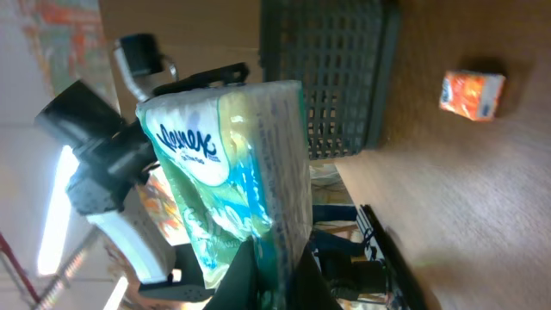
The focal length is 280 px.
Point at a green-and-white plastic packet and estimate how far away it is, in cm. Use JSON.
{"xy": [225, 132], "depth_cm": 7.1}
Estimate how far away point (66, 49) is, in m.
2.28
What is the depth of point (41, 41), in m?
2.24
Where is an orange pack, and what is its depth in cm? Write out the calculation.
Position in the image: (471, 89)
Opposite edges: (442, 86), (496, 100)
Apparent size = √((496 - 442)² + (100 - 86)²) = 56 px
Actual size ≈ 7.0 cm
Depth = focal length · actual size / apparent size = 280 · 7.0 / 56 = 35.0 cm
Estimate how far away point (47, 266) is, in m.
2.27
